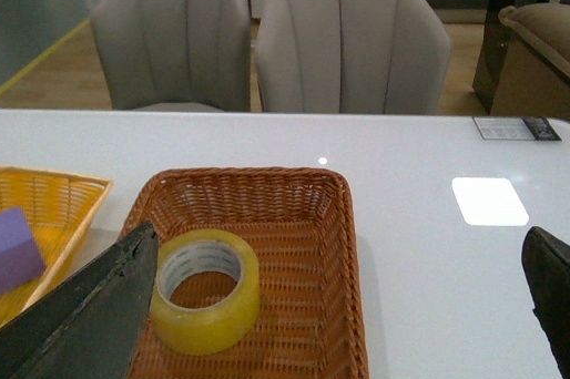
Query: If I'm the end effector, what's the offset to the brown basket at [302, 350] from my fingertips (m)? Answer in a sentence.
Result: Relative to the jaws and in their own frame, the brown basket at [302, 350] is 0.011 m to the left, 0.314 m down and 0.186 m forward.
Query: Estimate how far the tape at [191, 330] sits to the left or right of the gripper tips. (in m) Answer in a sentence.
Result: Centering the tool tip on the tape calls for a sideways translation of 0.108 m to the left.
Query: How far must you still advance to be level with the tape (m)? Answer in a sentence.
Result: In the pointing direction, the distance still to close between the jaws and the tape is 0.175 m.
Query: Please tell me if, in the camera image, the end effector must shift up or down to be aimed at the tape. Answer in a sentence.
Result: For the fingers to point right at the tape, the wrist-cam view says move down.
